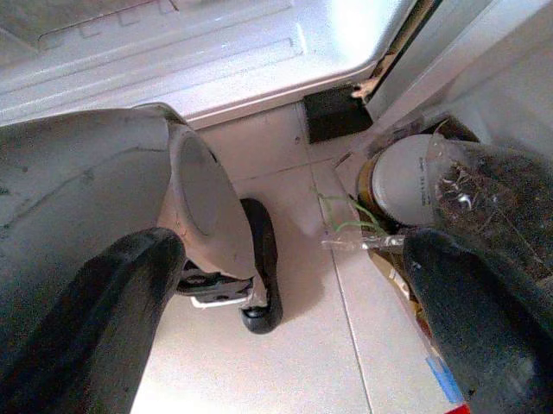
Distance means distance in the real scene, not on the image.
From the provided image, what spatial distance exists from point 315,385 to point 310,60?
483 millimetres

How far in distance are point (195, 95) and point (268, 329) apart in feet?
1.15

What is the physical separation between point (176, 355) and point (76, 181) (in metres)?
0.54

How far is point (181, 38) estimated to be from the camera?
0.43 meters

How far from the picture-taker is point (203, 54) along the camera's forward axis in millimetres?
437

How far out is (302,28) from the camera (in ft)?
1.40

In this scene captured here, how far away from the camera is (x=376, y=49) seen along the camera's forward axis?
1.259 feet

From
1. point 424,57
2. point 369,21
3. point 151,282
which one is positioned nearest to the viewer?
point 151,282

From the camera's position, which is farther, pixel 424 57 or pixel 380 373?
pixel 380 373

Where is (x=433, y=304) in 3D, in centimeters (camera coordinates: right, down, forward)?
(4.0, 2.6, 8.8)

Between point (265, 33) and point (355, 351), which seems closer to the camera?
point (265, 33)

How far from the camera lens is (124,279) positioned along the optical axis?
6.9 cm

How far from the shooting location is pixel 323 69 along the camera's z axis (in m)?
0.43

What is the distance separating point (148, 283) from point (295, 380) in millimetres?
550

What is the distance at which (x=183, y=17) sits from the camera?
427 millimetres

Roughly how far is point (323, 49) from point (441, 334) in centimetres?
40.8

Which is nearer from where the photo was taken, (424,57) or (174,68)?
(424,57)

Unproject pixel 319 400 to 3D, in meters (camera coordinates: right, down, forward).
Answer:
(0.069, 0.313, 0.551)

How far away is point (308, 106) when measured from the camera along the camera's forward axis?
512 millimetres

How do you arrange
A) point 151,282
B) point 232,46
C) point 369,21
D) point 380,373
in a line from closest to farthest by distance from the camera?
point 151,282 → point 369,21 → point 232,46 → point 380,373

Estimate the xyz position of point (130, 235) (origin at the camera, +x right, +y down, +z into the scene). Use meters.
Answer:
(-0.036, 0.008, 0.087)

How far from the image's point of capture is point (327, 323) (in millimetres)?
556

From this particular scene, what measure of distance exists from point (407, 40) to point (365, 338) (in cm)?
42.9
